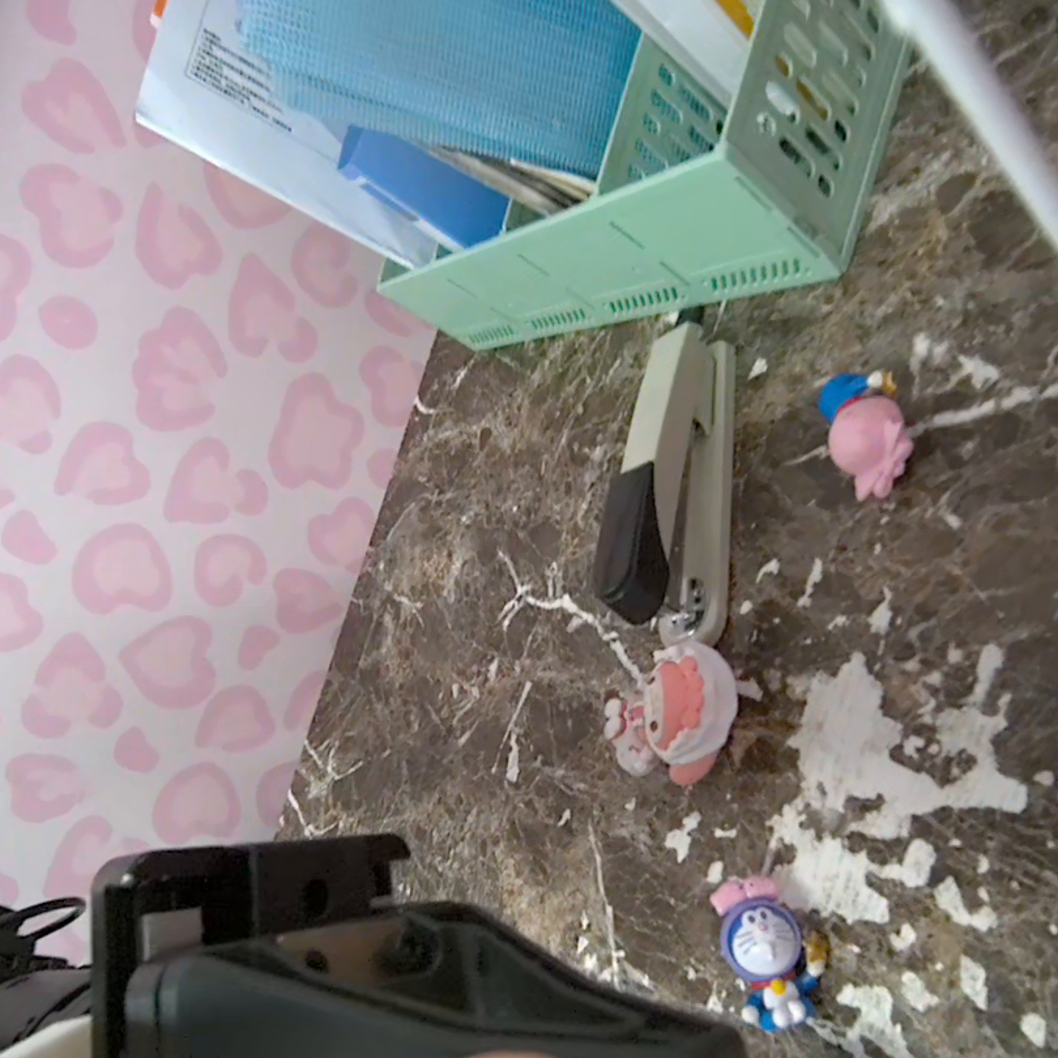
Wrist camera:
Which side border of the image, right or left, has less space between it and the blue cap located at (848, 391)?
=> right
Viewed upside down, would the pink-and-white figurine located at (682, 711) look higher in the photo than the stapler located at (675, 489)?
=> yes
Suppose this photo were printed on window glass so it reads correctly from indoors. Seen from outdoors, is the stapler located at (675, 489) to the right or left of the blue cap located at (848, 391)?
=> right
Suppose the picture is drawn on a screen starting at its bottom row. Which shows up first, the pink bow located at (745, 897) or the pink-and-white figurine located at (682, 711)?
=> the pink bow
